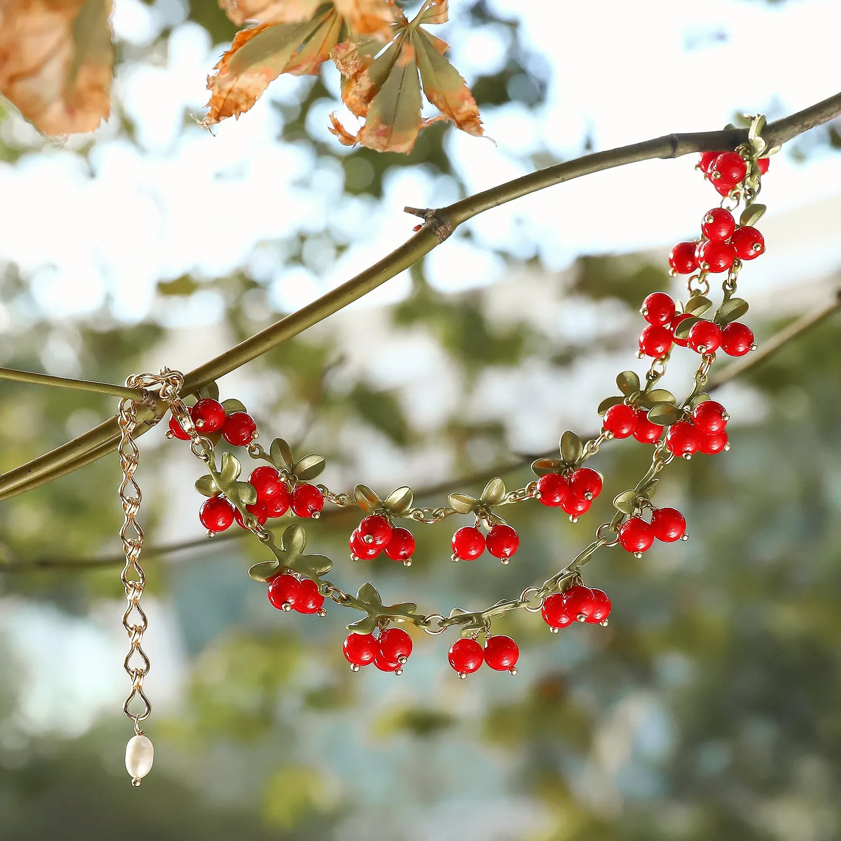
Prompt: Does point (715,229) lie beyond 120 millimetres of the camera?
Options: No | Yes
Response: Yes

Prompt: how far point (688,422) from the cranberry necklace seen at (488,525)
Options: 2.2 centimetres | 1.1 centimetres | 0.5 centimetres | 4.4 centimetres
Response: 4.4 centimetres

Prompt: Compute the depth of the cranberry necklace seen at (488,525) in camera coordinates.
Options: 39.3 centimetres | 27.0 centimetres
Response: 27.0 centimetres

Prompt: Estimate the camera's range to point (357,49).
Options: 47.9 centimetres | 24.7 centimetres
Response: 24.7 centimetres

